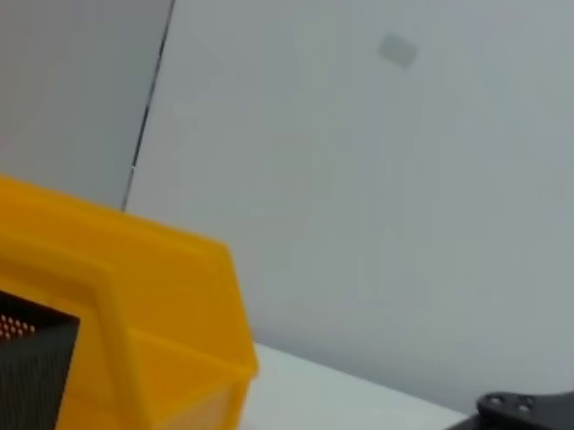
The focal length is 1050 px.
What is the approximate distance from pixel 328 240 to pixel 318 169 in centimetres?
6.0

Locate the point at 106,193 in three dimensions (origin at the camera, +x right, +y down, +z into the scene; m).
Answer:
(-0.152, -0.018, 0.880)

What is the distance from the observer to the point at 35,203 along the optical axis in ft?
1.919

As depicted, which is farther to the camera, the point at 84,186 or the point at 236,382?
the point at 84,186

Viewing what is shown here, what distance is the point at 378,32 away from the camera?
2.814ft

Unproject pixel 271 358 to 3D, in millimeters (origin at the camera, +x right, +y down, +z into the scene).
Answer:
(-12, 114, 838)

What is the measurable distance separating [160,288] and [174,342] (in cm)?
3.0

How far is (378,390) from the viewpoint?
823mm

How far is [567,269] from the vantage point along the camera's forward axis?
2.729ft

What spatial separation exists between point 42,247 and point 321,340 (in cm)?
46.9

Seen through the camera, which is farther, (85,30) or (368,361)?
(368,361)

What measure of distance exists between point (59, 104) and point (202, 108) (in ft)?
0.526

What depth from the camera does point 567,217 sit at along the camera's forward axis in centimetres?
83.0

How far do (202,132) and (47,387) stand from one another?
21.35 inches

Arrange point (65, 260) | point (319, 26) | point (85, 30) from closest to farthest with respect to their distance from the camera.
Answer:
point (65, 260), point (85, 30), point (319, 26)

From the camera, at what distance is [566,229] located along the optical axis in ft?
2.726

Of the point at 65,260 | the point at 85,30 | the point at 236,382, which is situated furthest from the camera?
the point at 85,30

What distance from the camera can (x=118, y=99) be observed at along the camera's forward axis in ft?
2.801

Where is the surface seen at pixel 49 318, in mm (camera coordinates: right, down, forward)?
(-88, 38, 385)

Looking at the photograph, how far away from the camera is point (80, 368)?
1.466 feet

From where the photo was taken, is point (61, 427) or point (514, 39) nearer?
point (61, 427)

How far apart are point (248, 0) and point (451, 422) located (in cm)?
37.7

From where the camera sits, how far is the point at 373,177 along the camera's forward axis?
864mm
